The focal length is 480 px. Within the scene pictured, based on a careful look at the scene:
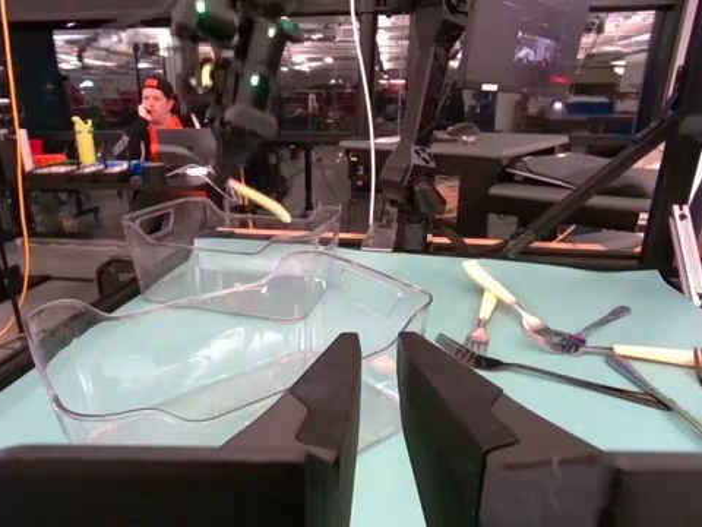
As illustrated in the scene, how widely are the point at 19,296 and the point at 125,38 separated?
194.2 cm

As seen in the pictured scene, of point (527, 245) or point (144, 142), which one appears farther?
point (144, 142)

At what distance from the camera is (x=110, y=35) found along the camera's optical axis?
331.0cm

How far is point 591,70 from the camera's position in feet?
10.926

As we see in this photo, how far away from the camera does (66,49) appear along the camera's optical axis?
130.81 inches

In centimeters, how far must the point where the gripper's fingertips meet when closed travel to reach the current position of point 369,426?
28.9

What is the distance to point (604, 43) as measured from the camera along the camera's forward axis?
325.2 cm

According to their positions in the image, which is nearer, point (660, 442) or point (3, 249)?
point (660, 442)

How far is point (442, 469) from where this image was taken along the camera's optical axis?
75mm

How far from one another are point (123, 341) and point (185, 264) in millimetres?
227

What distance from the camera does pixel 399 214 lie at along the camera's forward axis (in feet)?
2.494

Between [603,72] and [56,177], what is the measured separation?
3431mm

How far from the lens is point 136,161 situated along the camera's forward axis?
2.361m

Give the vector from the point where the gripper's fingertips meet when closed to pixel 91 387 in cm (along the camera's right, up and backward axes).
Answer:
(-24.1, -9.2, -30.7)

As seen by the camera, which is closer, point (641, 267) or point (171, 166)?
point (641, 267)

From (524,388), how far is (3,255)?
3160 millimetres

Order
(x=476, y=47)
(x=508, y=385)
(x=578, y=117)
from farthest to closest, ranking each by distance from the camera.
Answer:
(x=578, y=117) → (x=476, y=47) → (x=508, y=385)

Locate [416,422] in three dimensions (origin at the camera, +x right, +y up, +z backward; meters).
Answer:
(0.012, -0.029, -0.088)

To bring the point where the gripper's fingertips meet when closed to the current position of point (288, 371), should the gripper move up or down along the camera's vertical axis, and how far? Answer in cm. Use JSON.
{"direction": "down", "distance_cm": 8.3}

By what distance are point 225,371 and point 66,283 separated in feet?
9.736

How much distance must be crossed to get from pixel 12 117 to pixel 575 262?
236.1cm

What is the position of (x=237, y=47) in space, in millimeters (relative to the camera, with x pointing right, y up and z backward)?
(-135, 256, -557)

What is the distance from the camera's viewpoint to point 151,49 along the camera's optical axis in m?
3.336

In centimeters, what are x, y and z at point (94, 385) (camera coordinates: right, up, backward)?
(-23.4, -11.2, -41.9)

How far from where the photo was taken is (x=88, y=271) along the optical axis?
3.105 meters

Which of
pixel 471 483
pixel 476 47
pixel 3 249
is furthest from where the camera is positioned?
pixel 3 249

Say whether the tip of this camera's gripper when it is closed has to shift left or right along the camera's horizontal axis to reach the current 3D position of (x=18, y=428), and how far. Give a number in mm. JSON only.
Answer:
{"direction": "left", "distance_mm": 270}
